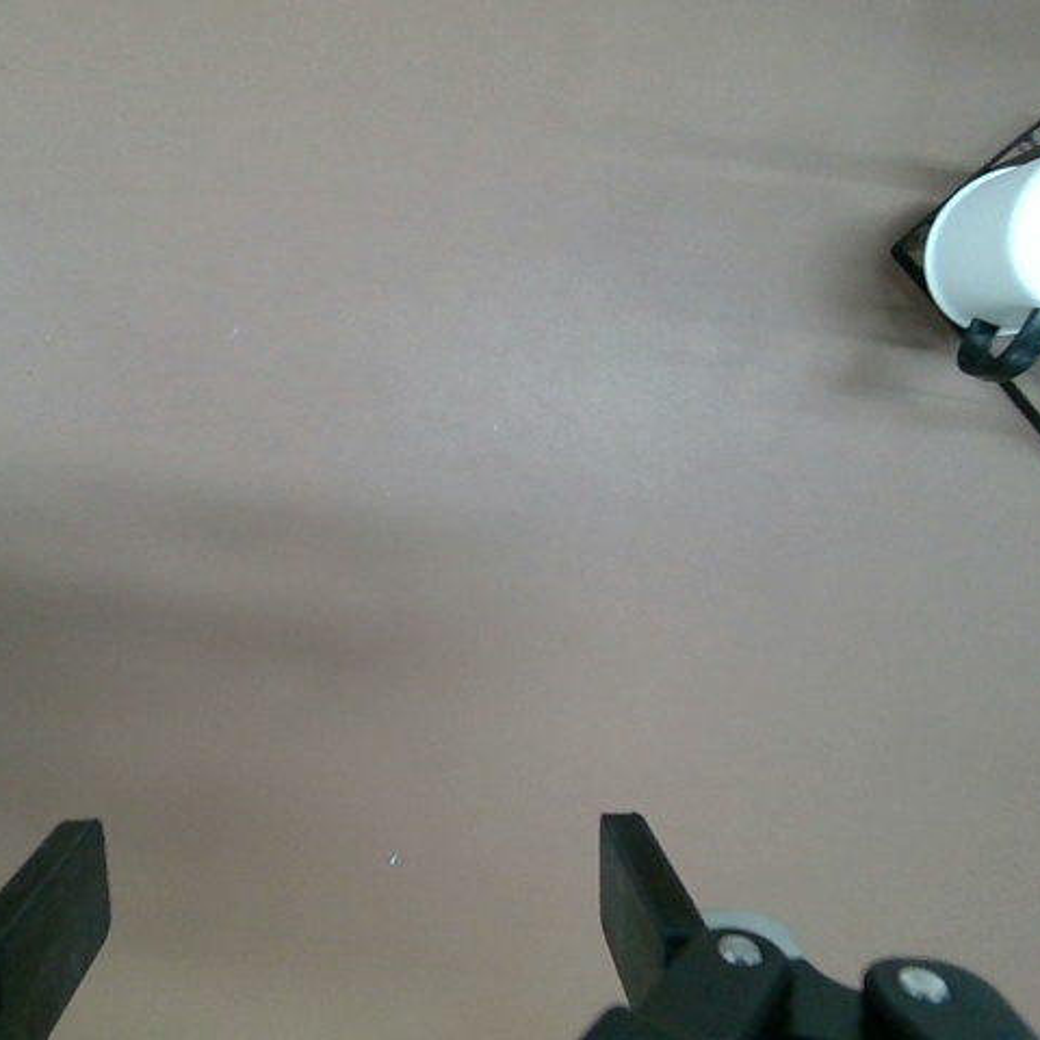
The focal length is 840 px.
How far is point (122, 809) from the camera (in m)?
0.629
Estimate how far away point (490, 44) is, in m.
0.554
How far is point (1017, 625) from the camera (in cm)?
57.8
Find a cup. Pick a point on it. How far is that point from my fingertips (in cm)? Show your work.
Where the fingertips would meet: at (357, 828), depth ~ 16.4 cm
Cup: at (1010, 261), depth ~ 41.8 cm
Ahead = object depth - fingertip depth = 41.8 - 16.4 = 25.4 cm
Right of the fingertips ~ 31.2 cm
Down from the fingertips ~ -19.2 cm
Distance = sqrt(ahead**2 + right**2 + down**2) = sqrt(25.4**2 + 31.2**2 + (-19.2)**2) = 44.6 cm
